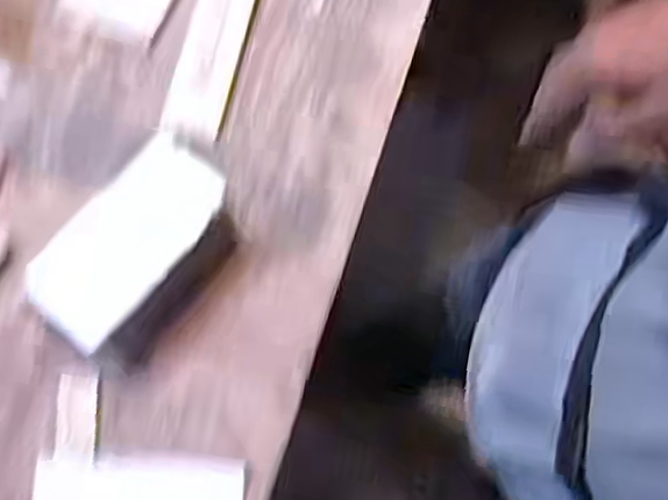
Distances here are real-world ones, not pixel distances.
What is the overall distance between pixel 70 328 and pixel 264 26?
0.354 m

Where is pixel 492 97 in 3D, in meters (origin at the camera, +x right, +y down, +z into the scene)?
(0.158, -0.154, 0.764)

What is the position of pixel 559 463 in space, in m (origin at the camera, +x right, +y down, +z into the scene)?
(0.133, 0.129, 0.447)

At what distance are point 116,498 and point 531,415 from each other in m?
0.318

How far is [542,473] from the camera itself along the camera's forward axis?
17.91 inches

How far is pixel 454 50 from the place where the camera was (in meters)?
0.756

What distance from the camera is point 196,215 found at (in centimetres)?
58.0

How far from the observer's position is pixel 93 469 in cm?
55.4

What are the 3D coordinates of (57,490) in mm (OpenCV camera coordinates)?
(-210, 182, 537)

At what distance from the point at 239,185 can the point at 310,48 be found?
0.158m

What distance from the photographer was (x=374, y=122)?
735mm

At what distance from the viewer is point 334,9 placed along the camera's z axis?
28.82 inches

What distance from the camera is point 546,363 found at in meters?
0.488

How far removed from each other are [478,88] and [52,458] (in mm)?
531

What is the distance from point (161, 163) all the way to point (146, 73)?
152 millimetres

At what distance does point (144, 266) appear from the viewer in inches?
22.13

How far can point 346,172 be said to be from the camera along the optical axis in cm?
72.1
